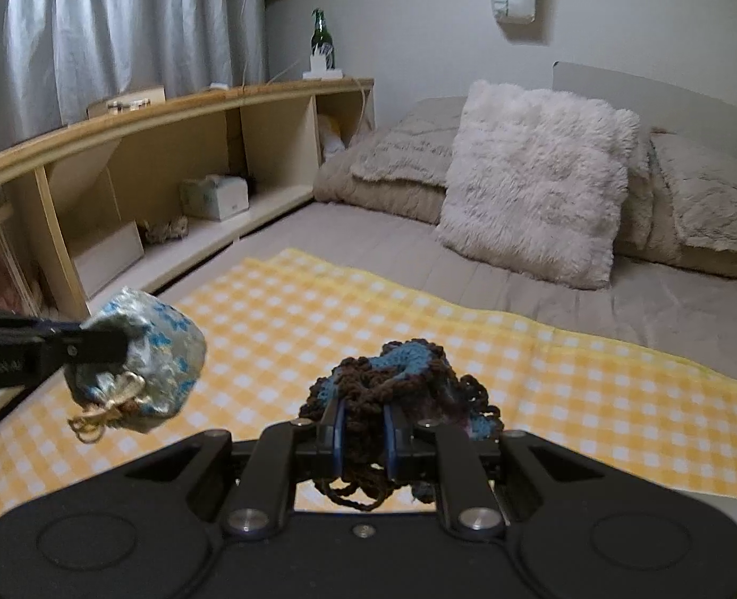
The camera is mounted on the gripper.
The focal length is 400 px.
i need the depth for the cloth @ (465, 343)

20.0 in

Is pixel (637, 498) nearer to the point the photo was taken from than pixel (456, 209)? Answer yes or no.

Yes

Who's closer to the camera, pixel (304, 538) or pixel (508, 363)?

Pixel (304, 538)

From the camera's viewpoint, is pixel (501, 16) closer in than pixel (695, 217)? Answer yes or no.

No

